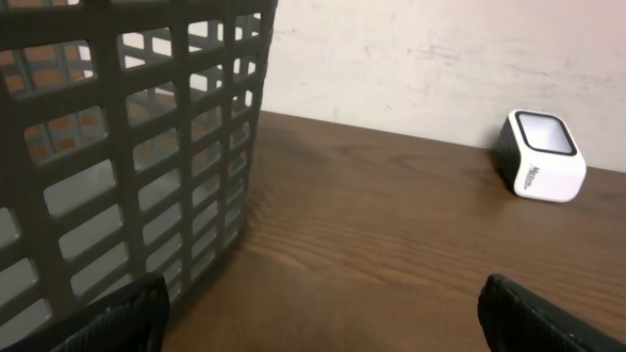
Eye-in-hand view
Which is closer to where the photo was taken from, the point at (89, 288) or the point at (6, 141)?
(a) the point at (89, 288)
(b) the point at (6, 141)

(b)

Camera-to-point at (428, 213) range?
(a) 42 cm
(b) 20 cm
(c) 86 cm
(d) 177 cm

(a)

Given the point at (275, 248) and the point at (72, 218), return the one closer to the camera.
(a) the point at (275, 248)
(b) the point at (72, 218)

(b)

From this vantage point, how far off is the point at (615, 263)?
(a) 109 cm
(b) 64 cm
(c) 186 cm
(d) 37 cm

(d)

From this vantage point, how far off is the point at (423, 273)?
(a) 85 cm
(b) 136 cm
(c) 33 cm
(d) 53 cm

(c)

